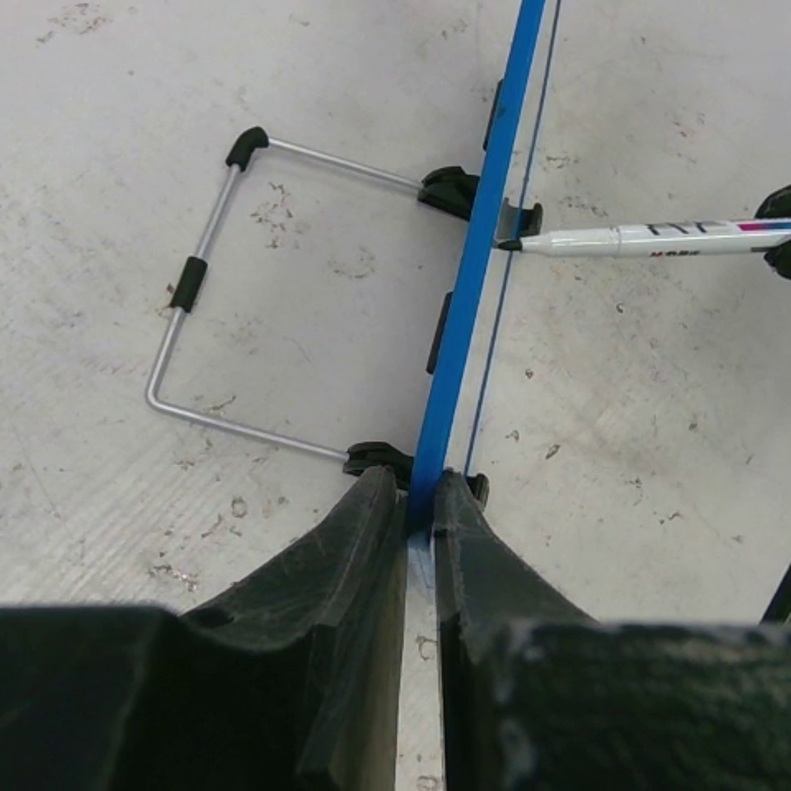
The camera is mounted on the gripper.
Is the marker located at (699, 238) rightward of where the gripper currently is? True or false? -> true
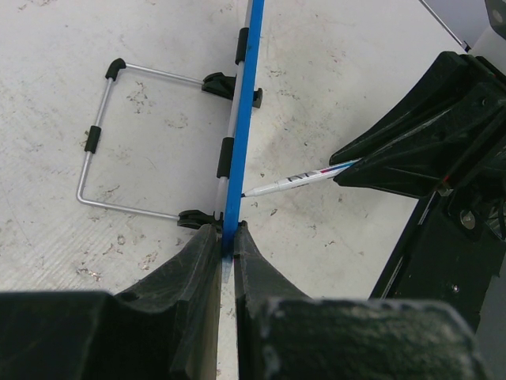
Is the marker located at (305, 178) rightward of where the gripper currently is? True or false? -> true
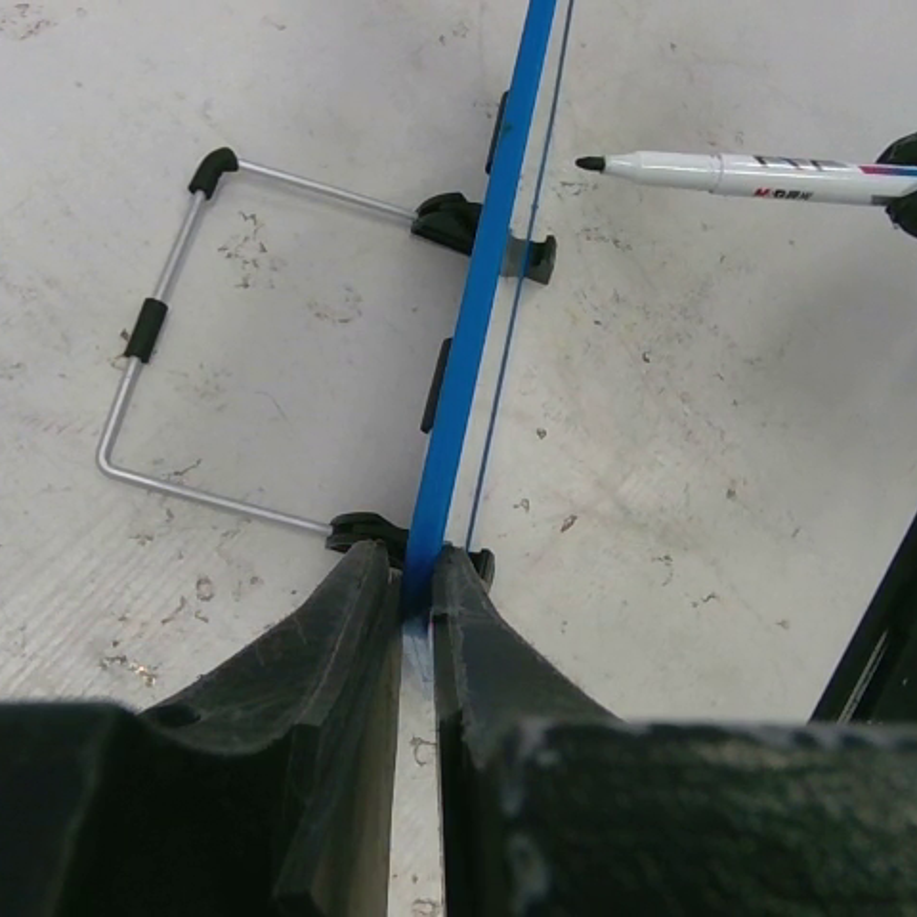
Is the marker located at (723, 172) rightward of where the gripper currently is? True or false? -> true
